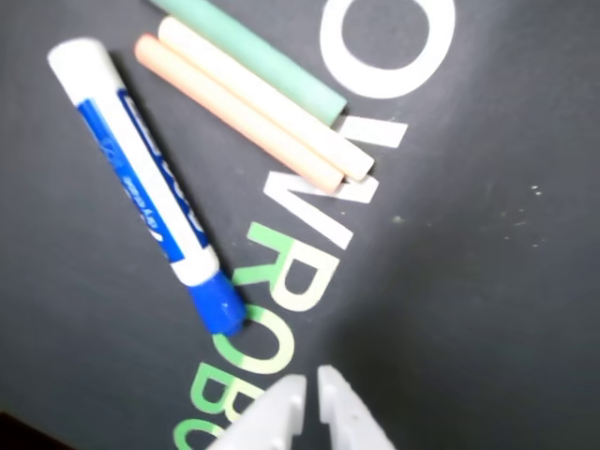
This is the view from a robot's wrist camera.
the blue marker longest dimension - 118 mm
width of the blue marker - 17 mm
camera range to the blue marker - 116 mm
